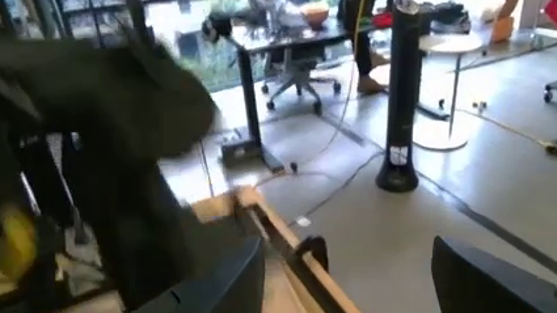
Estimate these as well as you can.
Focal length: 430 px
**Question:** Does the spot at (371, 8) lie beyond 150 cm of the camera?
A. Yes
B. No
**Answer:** A

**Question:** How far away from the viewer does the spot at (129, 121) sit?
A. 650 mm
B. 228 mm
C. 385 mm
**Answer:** B

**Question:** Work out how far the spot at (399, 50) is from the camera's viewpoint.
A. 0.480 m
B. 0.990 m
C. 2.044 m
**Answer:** C

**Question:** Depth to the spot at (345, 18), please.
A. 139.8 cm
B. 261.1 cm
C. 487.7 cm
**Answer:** B

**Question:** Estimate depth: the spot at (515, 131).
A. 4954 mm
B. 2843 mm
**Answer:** B

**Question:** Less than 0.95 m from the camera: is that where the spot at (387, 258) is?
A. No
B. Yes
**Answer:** A

